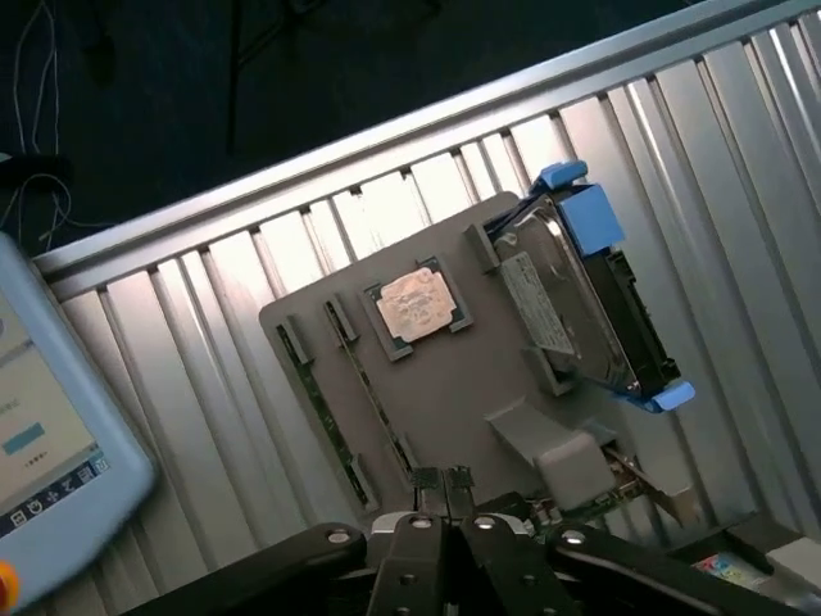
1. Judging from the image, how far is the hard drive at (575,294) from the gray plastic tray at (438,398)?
15.8 centimetres
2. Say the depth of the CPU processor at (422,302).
35.0 centimetres
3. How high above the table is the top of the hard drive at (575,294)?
16.0 centimetres
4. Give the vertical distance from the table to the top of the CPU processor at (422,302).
2.3 centimetres
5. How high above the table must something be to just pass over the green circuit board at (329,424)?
3.3 centimetres
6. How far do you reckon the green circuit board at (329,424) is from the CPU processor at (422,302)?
10.5 centimetres
